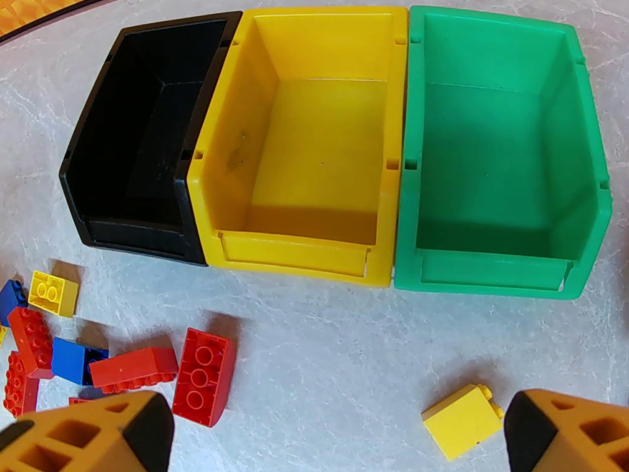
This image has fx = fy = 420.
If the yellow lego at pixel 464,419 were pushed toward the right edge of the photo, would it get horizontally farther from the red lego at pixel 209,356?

yes

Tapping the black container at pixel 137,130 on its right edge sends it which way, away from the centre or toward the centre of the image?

away from the centre

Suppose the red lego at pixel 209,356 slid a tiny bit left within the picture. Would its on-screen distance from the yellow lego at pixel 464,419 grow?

yes

